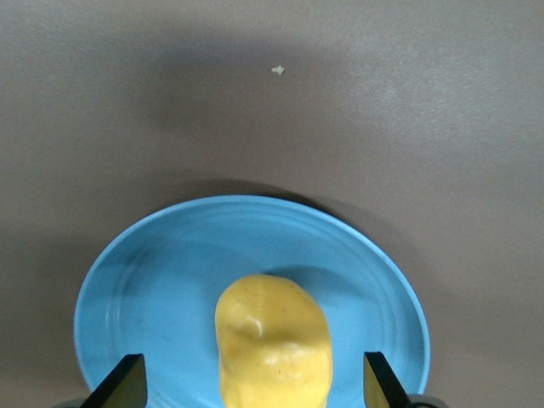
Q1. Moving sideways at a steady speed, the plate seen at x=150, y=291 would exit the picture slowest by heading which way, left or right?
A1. Right.

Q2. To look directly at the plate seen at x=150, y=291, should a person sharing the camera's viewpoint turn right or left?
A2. Left.

